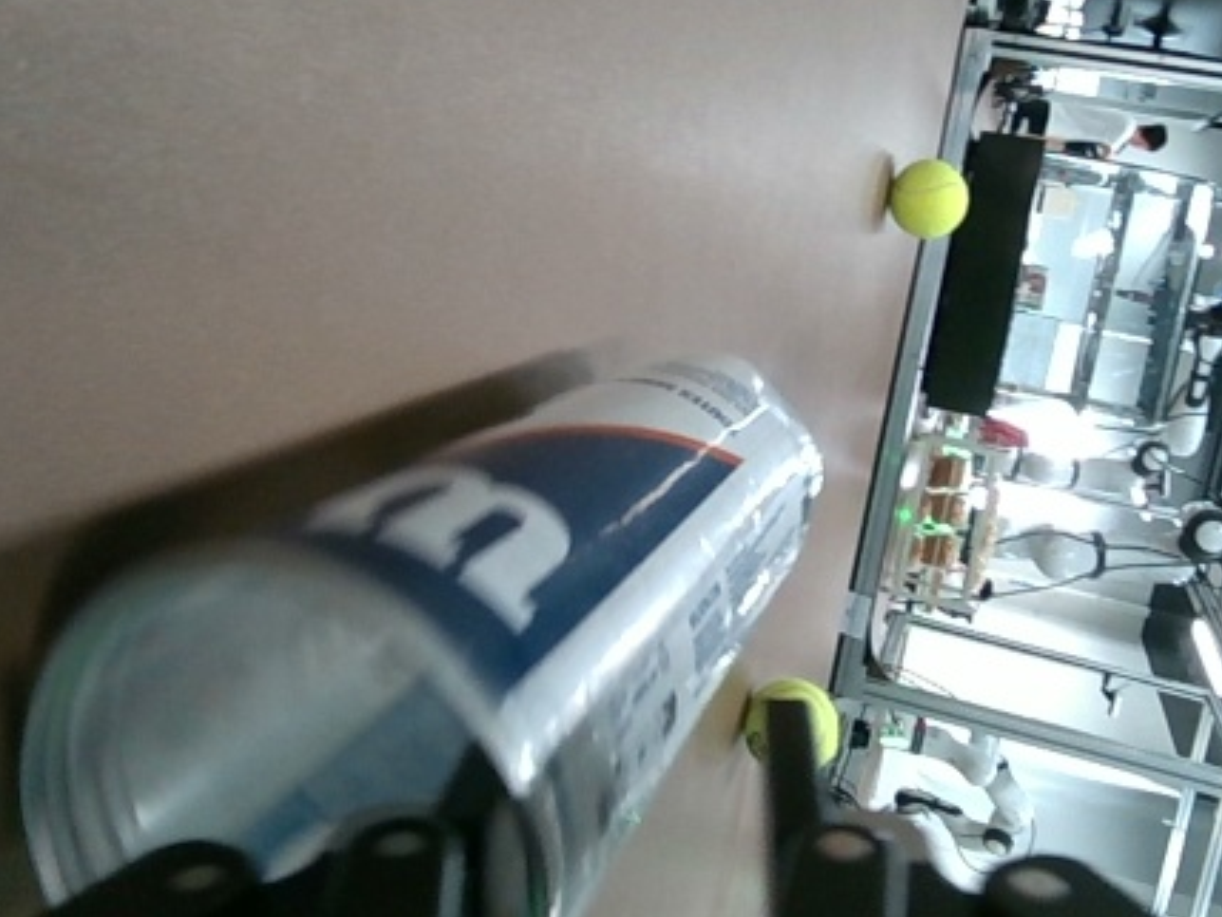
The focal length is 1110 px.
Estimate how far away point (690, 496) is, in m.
0.211
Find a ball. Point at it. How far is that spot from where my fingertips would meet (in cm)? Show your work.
Where the fingertips would meet: pixel (651, 800), depth ~ 16.4 cm
Ball: pixel (930, 197), depth ~ 94.2 cm
Forward = object depth - fingertip depth = 94.2 - 16.4 = 77.8 cm
Right of the fingertips ~ 18.9 cm
Down from the fingertips ~ -22.0 cm
Total distance = sqrt(forward**2 + right**2 + down**2) = sqrt(77.8**2 + 18.9**2 + (-22.0)**2) = 83.0 cm
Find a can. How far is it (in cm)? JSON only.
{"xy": [531, 605], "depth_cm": 15.7}
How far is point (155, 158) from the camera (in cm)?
14.5
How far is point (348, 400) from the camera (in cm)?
20.2
